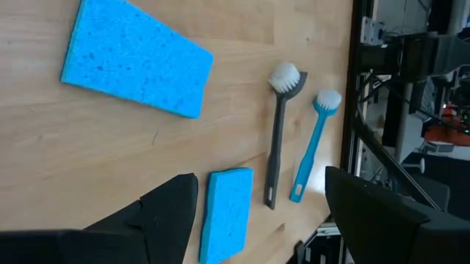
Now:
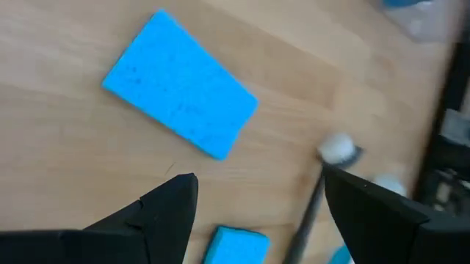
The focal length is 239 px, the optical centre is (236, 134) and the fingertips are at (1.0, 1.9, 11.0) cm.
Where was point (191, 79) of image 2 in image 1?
[148, 50]
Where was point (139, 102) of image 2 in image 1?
[108, 87]
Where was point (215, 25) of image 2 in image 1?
out of view
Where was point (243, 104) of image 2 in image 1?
[201, 62]
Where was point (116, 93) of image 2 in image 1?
[81, 85]
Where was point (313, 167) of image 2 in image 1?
[270, 99]
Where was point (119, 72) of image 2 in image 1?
[77, 64]
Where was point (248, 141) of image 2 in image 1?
[212, 93]
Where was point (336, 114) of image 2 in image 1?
[277, 47]
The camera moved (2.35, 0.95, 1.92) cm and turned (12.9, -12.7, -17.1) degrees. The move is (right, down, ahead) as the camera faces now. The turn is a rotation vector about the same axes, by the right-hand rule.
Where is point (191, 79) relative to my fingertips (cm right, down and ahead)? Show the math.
In image 1: (148, 50)
Lens distortion: small
Without the rotation = (148, 50) rotated by (-12.9, 12.7, 17.1) degrees = (225, 96)
Parallax in x = 225 - 191 = 34 px
Pixels from centre = 225 - 236 = -11 px
Depth = (focal length * move right - pixels from centre * move ahead) / parallax = (239 * 2.35 - (-11) * 1.92) / 34 = (561.65 - (-21.12)) / 34 = 582.77 / 34 = 17.1 cm
Right of the camera = (x - centre x) * depth / focal length = (191 - 236) * 17.1 / 239 = -3.2 cm
Down from the camera = (y - centre y) * depth / focal length = (79 - 134) * 17.1 / 239 = -3.9 cm
Offset = (right, down, depth) - fingertips = (-3.2, -3.9, 17.1) - (1.0, 1.9, 11.0) = (-4.2, -5.8, 6.1) cm
Between the fingers? no
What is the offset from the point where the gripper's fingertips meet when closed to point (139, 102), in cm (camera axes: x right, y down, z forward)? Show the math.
In image 1: (108, 87)
Lens distortion: small
Without the rotation = (108, 87) rotated by (-12.9, 12.7, 17.1) degrees = (181, 118)
Parallax in x = 181 - 139 = 42 px
Pixels from centre = 181 - 236 = -55 px
Depth = (focal length * move right - pixels from centre * move ahead) / parallax = (239 * 2.35 - (-55) * 1.92) / 42 = (561.65 - (-105.6)) / 42 = 667.25 / 42 = 15.9 cm
Right of the camera = (x - centre x) * depth / focal length = (139 - 236) * 15.9 / 239 = -6.5 cm
Down from the camera = (y - centre y) * depth / focal length = (102 - 134) * 15.9 / 239 = -2.1 cm
Offset = (right, down, depth) - fingertips = (-6.5, -2.1, 15.9) - (1.0, 1.9, 11.0) = (-7.5, -4.0, 4.9) cm
Between the fingers? no
